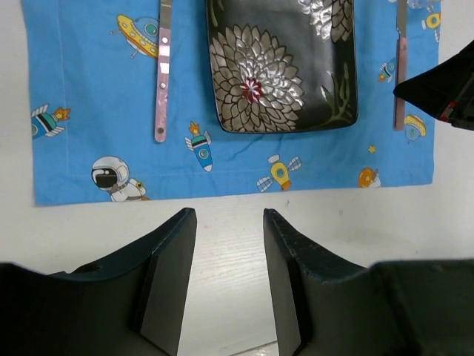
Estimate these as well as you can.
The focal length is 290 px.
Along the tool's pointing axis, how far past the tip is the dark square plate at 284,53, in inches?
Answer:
10.1in
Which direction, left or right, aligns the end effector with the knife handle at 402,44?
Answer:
Right
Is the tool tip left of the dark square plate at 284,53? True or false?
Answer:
True
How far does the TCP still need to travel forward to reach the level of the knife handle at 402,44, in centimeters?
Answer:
26.8cm
